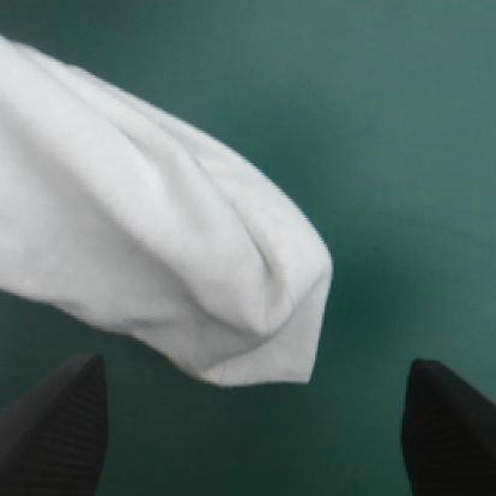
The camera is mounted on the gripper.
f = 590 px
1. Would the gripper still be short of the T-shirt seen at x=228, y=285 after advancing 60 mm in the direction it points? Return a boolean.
false
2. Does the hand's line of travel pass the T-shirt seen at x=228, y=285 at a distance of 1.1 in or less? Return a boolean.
true
